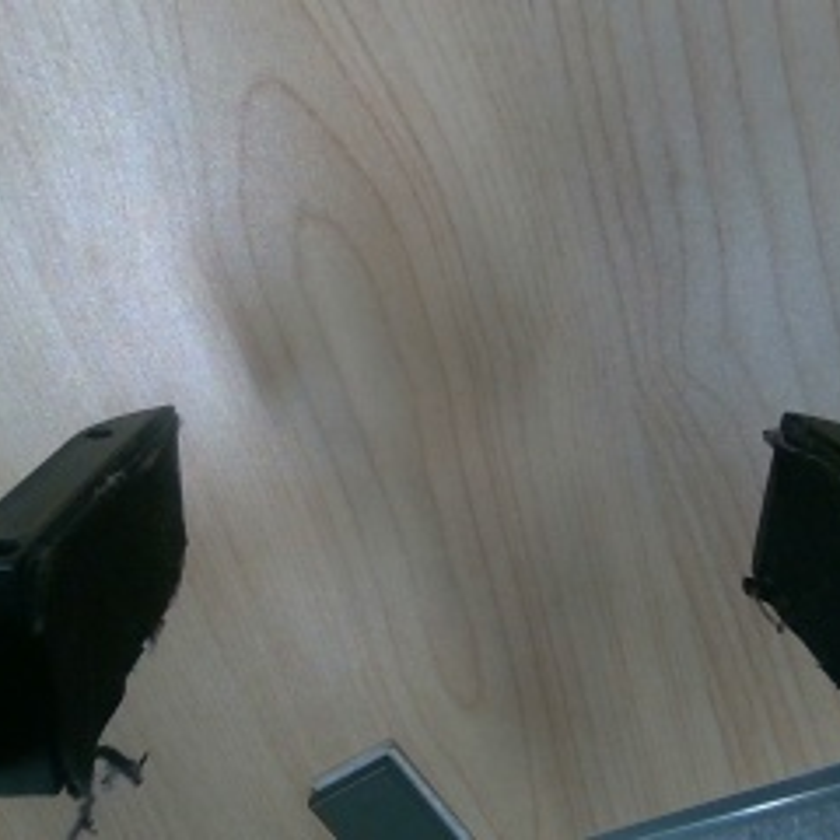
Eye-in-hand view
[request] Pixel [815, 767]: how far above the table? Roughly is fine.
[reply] Approx. 0 cm
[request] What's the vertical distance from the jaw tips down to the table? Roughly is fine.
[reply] Approx. 3 cm
